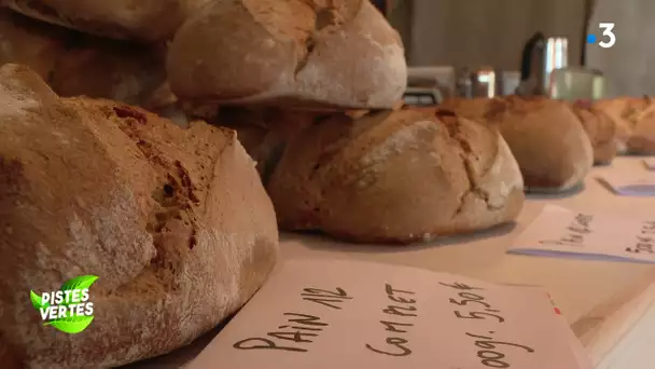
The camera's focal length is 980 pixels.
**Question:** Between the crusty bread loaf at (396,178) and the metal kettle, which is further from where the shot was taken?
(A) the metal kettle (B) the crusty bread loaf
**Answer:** (A)

